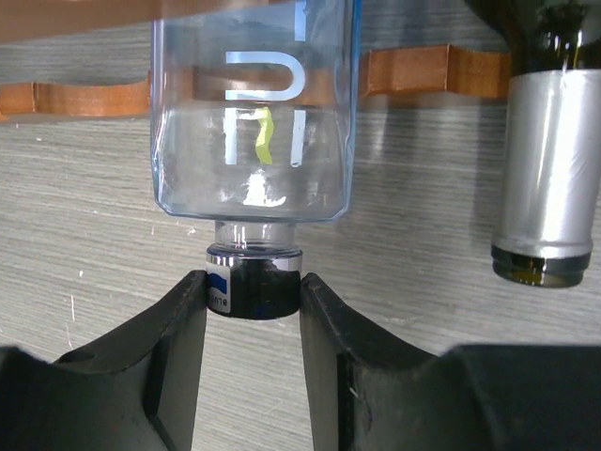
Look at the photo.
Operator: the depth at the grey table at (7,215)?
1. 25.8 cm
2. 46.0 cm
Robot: 1
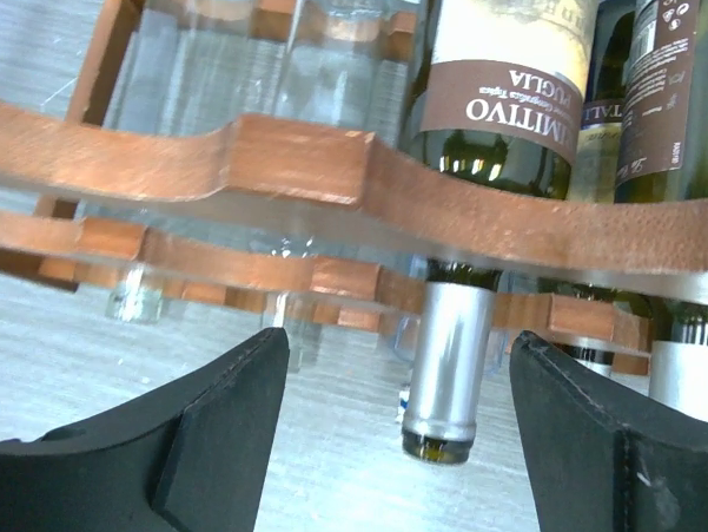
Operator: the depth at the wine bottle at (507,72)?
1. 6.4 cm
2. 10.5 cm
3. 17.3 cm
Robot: 3
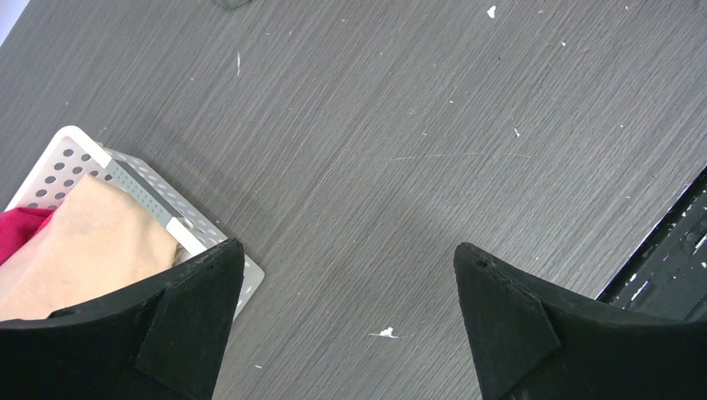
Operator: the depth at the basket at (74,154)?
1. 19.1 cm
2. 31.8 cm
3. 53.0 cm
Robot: 2
